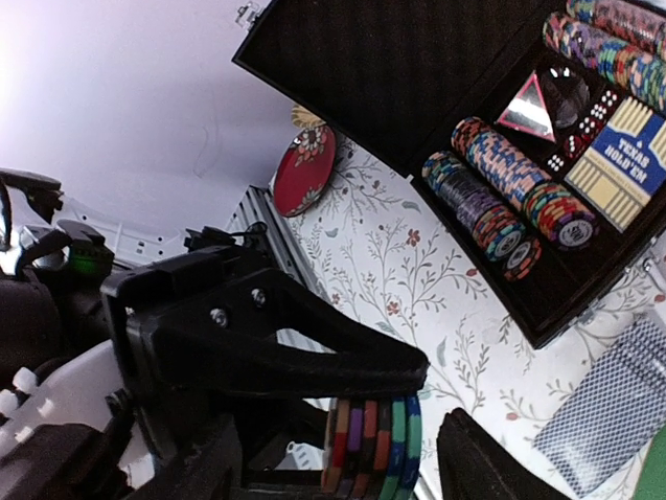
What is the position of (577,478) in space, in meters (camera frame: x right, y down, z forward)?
(0.162, 0.152, 0.164)

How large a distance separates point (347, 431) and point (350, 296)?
33.6 cm

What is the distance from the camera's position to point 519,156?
0.252 meters

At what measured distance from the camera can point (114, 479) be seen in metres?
0.078

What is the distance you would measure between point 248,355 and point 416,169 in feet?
0.943

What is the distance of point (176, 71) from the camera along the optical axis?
512 millimetres

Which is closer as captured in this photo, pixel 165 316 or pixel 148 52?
pixel 165 316

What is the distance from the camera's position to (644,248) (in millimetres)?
173

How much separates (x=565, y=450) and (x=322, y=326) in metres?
0.206

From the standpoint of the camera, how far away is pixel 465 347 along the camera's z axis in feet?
0.960

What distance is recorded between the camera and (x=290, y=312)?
0.430 ft

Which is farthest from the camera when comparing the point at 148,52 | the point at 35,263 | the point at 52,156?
the point at 52,156

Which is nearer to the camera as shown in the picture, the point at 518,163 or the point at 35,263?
the point at 35,263

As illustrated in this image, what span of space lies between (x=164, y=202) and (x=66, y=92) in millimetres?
302

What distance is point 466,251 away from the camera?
0.282 meters

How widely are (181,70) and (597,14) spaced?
0.588m

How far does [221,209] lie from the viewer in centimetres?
74.1

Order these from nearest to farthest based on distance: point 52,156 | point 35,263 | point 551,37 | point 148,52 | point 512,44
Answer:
1. point 35,263
2. point 551,37
3. point 512,44
4. point 148,52
5. point 52,156

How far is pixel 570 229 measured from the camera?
8.53 inches

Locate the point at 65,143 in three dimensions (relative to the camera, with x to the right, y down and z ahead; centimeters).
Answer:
(-49.2, -19.4, 50.7)

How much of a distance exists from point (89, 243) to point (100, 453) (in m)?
0.165

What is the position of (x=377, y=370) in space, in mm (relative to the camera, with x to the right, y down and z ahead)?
(12, 32, 91)

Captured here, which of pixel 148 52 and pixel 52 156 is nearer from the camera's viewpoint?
pixel 148 52
